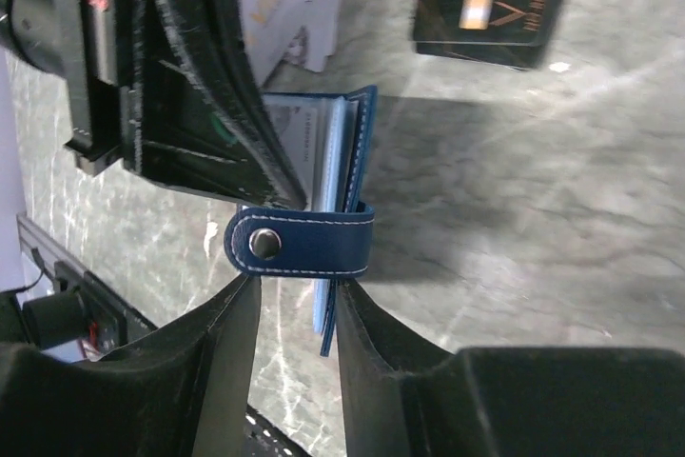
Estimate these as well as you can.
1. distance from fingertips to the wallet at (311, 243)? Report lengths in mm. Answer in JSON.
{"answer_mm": 29}
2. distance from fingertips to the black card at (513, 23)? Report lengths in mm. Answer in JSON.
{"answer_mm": 124}
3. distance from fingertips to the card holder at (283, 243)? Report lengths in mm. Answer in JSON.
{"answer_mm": 30}
